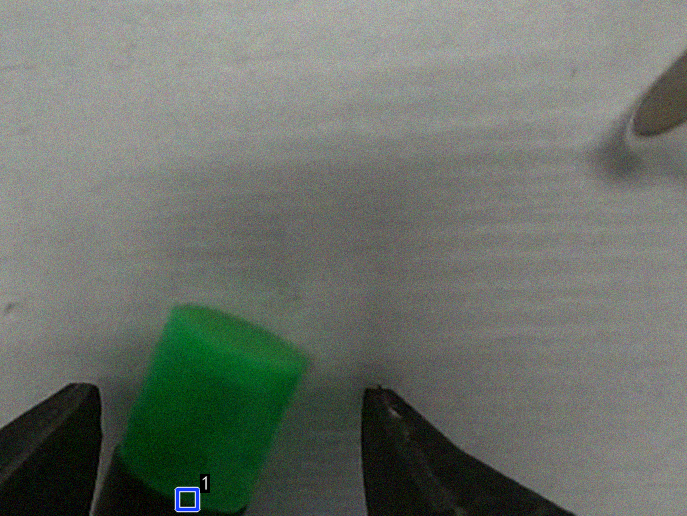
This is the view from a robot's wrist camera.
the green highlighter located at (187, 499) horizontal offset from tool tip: 7 mm left.
